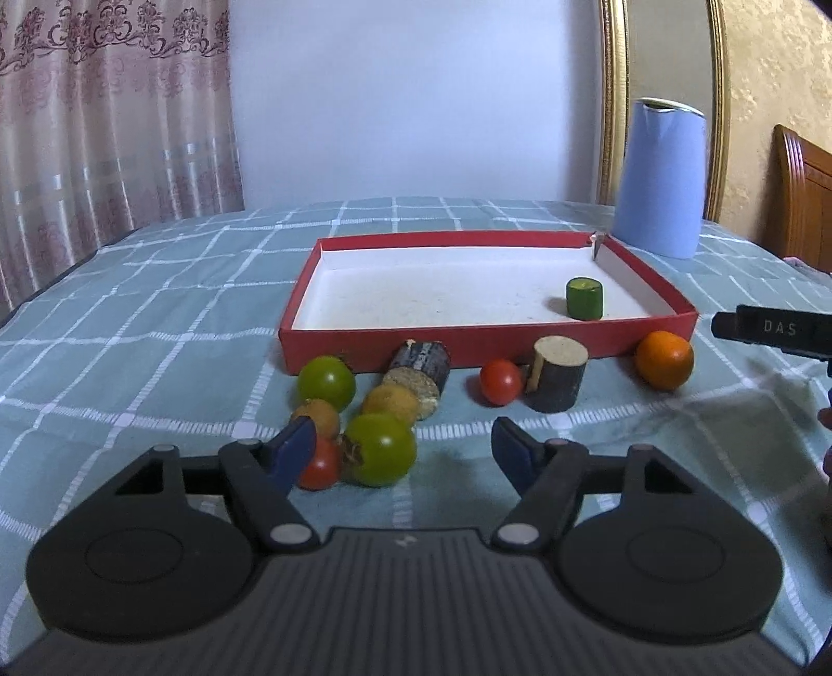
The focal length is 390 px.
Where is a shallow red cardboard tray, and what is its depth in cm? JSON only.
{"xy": [368, 350], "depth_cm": 24.1}
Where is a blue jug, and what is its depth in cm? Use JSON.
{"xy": [660, 203], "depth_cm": 44.1}
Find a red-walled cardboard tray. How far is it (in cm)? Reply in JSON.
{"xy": [356, 299], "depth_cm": 33.8}
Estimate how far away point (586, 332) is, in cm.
24.1
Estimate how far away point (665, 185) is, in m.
0.428
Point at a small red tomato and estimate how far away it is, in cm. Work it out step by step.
Location: (501, 378)
Edges: (497, 359), (506, 404)
Span in pixels = sqrt((506 - 497)^2 + (404 - 359)^2) = 46 px
True span ≈ 2.7 cm
Depth = focal length * true span / span in pixels = 390 * 2.7 / 46 = 22.9 cm
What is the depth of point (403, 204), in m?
0.671
